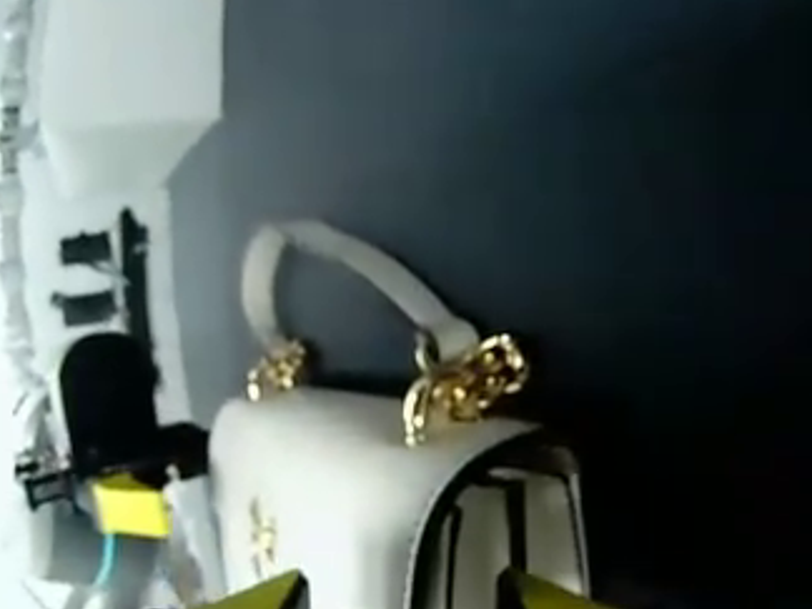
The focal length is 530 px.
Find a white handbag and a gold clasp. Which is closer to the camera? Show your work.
White handbag: pixel (404, 504), depth ≈ 11.0 cm
Gold clasp: pixel (459, 389), depth ≈ 13.6 cm
Comparison: 11.0 < 13.6
Closer: white handbag
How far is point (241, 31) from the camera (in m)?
0.302
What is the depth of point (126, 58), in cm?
30.5
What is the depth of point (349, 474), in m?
0.132
